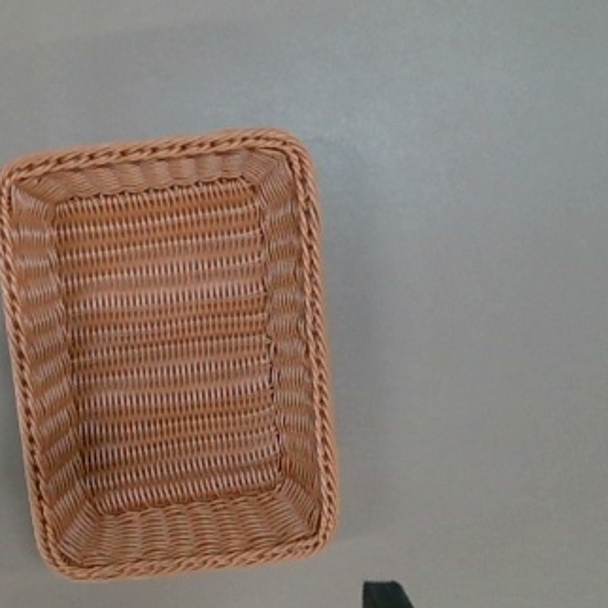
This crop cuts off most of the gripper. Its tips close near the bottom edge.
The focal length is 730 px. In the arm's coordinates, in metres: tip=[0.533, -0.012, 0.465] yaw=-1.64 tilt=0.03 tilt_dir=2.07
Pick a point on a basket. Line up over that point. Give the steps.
Basket: pixel (23, 350)
Where the gripper would land: (192, 331)
Error right in the image ≈ -0.128 m
Error up in the image ≈ -0.006 m
Image right, in the arm's axes = (cos(yaw), sin(yaw)) = (cos(-1.64), sin(-1.64)) = (-0.069, -0.998)
Image up, in the arm's axes = (-sin(yaw), cos(yaw)) = (0.998, -0.069)
Move = error right × image right + error up × image up = -0.128 × (-0.069, -0.998) + (-0.006) × (0.998, -0.069) = (0.003, 0.128) m
New position = tip + move = (0.533, -0.012) + (0.003, 0.128) = (0.536, 0.116) m
Length of the move = √(0.003² + 0.128²) = 0.128 m
Lined up already (within 0.02 m)? 0.128 ≥ 0.02, so no
